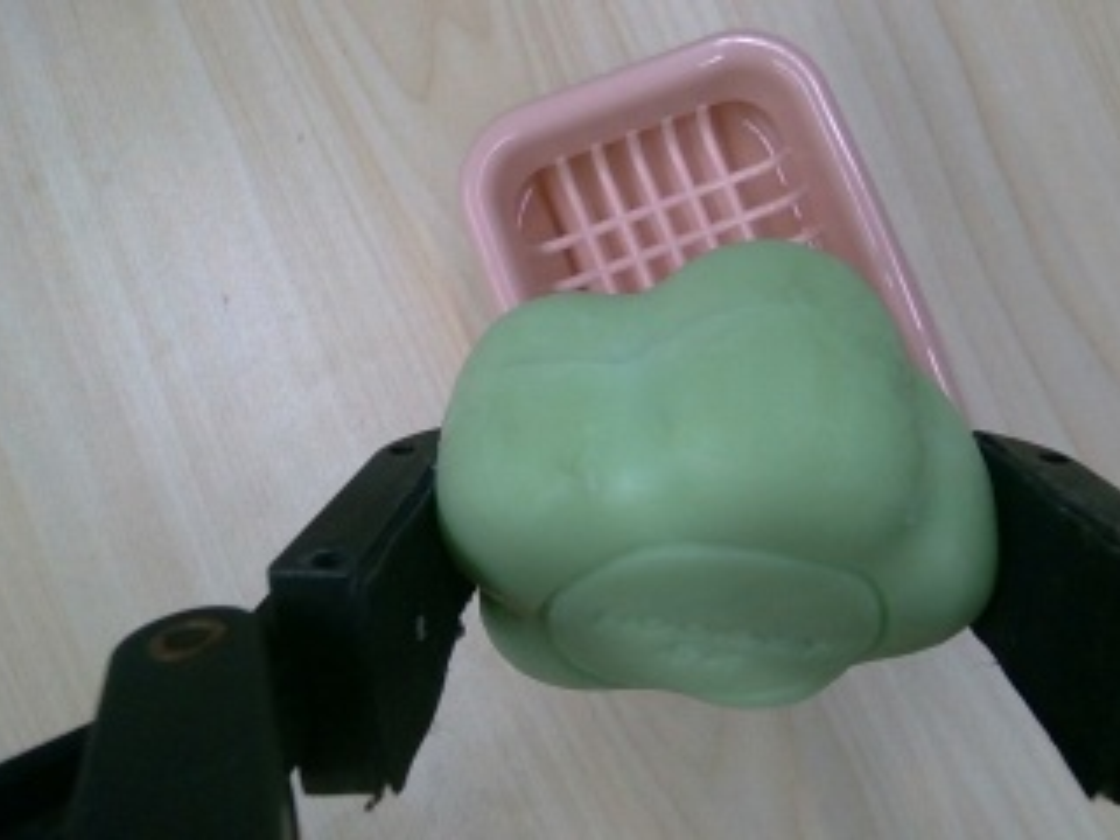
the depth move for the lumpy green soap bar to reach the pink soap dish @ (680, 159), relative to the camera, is farther
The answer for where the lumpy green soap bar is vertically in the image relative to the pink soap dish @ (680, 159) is down.
